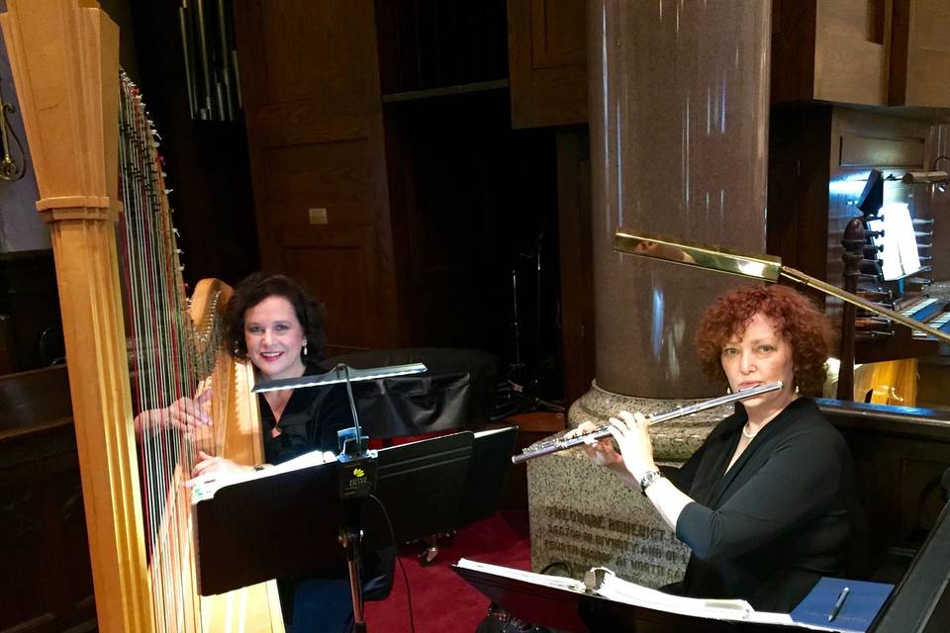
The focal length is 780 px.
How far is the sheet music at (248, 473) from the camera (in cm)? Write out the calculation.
Opposite edges: (190, 494), (332, 452)
Physical size ≈ 29.0 cm
Apparent size = √((332 - 190)² + (494 - 452)²) = 148 px
Distance from the camera = focal length × physical size / apparent size = 780 × 29.0 / 148 = 152.8 cm
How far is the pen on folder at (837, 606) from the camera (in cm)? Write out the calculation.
Opposite edges: (848, 586), (829, 622)
Physical size ≈ 8.2 cm
Apparent size = √((848 - 829)² + (622 - 586)²) = 41 px
Distance from the camera = focal length × physical size / apparent size = 780 × 8.2 / 41 = 156.0 cm
